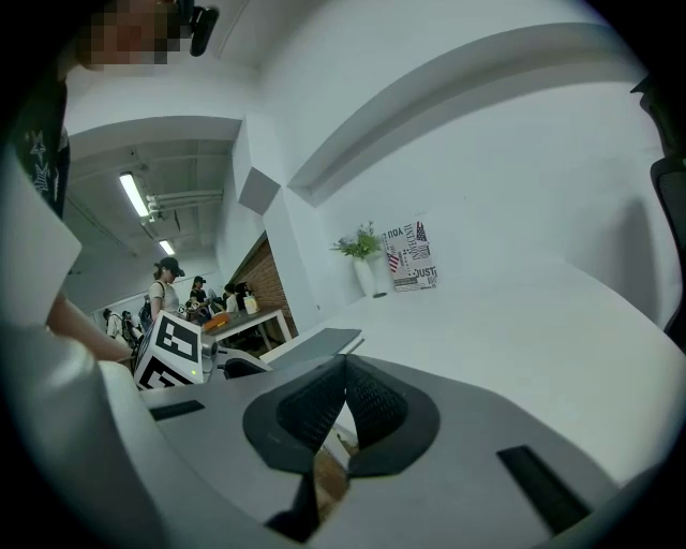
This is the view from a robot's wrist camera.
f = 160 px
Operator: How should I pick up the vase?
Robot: Gently, gripping its body and keeping it upright.
Operator: Does the point at (304, 346) lie beyond 800 millimetres of the camera? Return a boolean.
Robot: false
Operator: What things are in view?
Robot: Vase with plants, printed panel, tables, people, black-and-white markers, ceiling lights, gripper.
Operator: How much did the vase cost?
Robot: I can't tell the vase's price from the photo.
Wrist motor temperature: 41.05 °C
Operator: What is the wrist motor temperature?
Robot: The wrist motor temperature is 41.05 °C.
